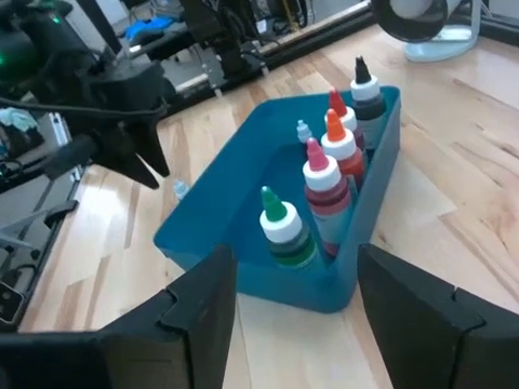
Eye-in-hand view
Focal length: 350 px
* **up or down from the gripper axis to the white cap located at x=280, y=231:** down
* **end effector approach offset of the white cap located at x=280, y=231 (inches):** 4.9
